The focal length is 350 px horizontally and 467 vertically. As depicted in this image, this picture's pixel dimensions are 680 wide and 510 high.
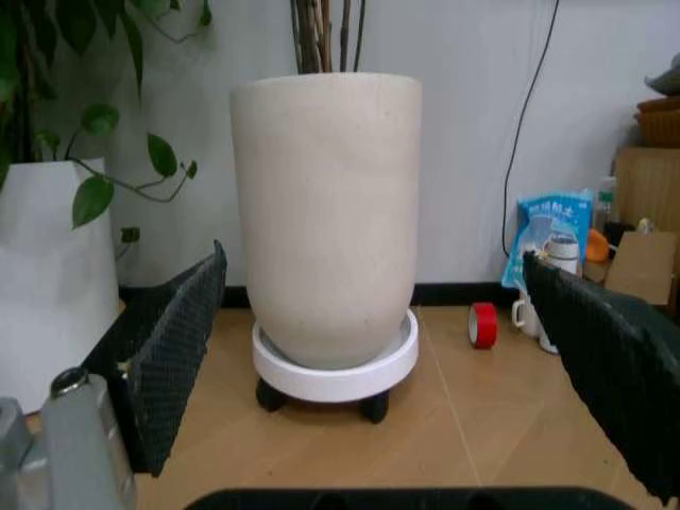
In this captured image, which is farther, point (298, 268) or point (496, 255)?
point (496, 255)

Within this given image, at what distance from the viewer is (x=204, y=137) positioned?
1.147 metres

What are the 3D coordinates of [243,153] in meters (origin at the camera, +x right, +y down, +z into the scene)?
(-0.183, -0.152, 0.662)

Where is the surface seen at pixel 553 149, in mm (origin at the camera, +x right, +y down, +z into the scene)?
(695, -263, 1092)

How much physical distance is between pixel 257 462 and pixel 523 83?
109.8 centimetres

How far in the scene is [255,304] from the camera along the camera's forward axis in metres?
0.730

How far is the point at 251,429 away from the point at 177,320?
69.9cm

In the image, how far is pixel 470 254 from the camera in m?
1.164

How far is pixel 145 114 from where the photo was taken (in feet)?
3.700

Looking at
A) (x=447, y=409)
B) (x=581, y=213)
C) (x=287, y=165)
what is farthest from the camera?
(x=581, y=213)

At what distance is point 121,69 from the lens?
1100 mm

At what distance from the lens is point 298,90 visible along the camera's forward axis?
567mm

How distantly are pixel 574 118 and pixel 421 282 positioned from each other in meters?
0.618

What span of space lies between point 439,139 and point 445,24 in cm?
25.7

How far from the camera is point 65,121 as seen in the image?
3.659ft

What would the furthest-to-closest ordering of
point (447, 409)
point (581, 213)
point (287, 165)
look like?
point (581, 213) > point (447, 409) > point (287, 165)

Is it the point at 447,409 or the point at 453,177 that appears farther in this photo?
the point at 453,177

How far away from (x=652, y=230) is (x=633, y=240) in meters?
0.080

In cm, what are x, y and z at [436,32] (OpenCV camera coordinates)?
(30.3, -52.1, 104.5)

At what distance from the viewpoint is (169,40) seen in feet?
3.571

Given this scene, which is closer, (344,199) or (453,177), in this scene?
(344,199)

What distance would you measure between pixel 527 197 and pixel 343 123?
826 mm

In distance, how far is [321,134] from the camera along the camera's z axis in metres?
0.575
